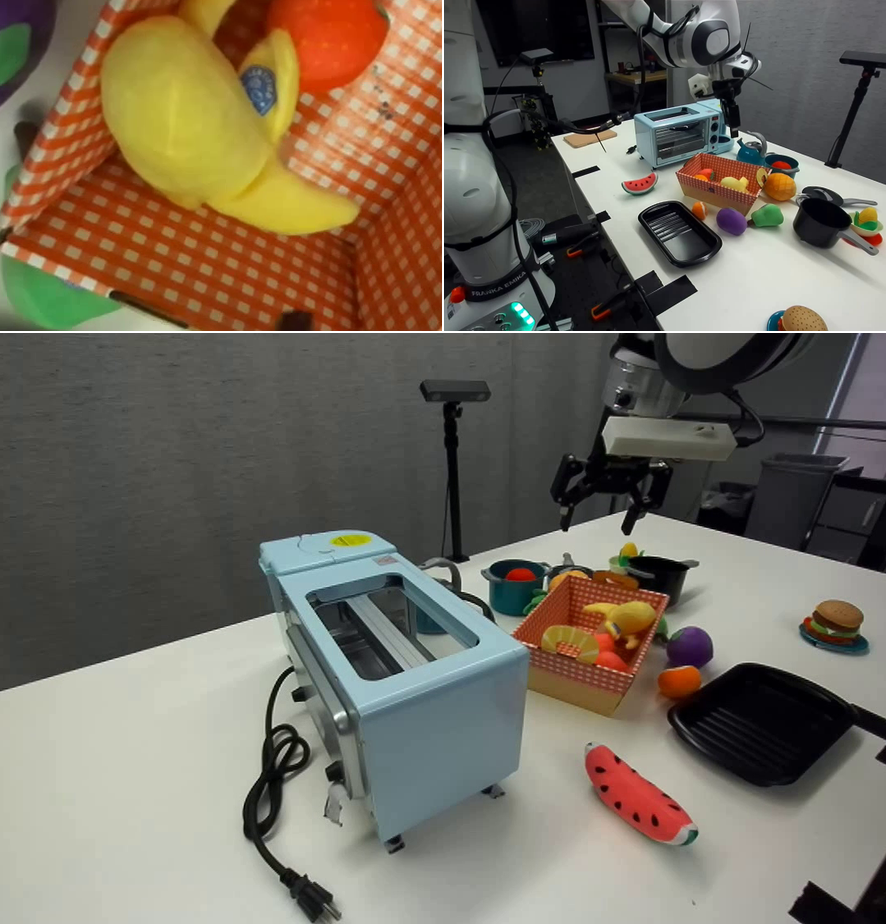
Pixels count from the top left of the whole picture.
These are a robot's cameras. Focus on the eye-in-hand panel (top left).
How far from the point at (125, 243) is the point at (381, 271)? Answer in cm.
12.4 cm
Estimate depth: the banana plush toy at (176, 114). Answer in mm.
260 mm
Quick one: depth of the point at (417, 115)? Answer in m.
0.365 m
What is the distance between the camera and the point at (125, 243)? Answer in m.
0.330 m
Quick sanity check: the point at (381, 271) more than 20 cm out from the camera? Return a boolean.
true
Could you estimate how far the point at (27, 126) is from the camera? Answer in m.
0.380 m
